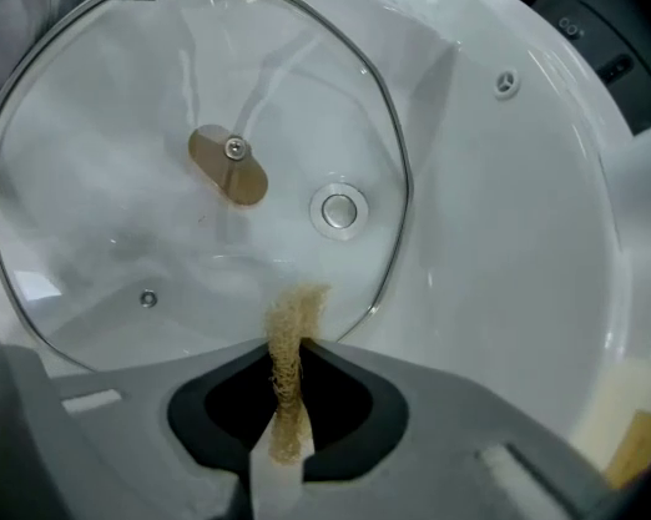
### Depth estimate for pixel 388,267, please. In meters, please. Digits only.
0.175

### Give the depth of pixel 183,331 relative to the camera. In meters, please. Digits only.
0.136

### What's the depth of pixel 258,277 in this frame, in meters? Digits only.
0.168

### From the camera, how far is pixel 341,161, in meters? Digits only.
0.182

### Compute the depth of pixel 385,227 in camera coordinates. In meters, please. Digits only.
0.180

